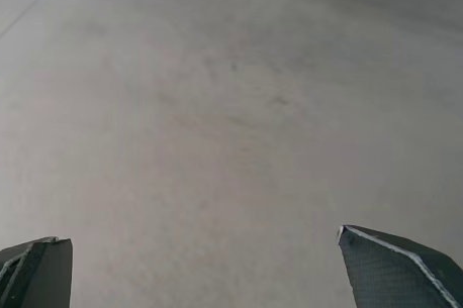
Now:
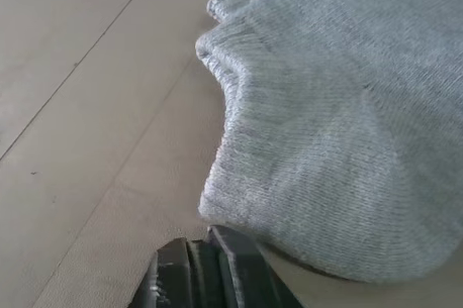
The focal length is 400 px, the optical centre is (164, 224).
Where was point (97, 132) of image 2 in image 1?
out of view
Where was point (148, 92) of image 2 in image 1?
out of view
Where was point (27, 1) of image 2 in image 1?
out of view
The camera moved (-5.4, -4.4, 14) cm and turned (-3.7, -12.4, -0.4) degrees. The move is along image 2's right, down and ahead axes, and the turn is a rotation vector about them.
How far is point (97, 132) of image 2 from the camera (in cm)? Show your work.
Same point in image 1: out of view, so can't triangulate
Depth ≈ 12.9 cm
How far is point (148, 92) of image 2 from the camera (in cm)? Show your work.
Same point in image 1: out of view, so can't triangulate
Depth ≈ 13.3 cm
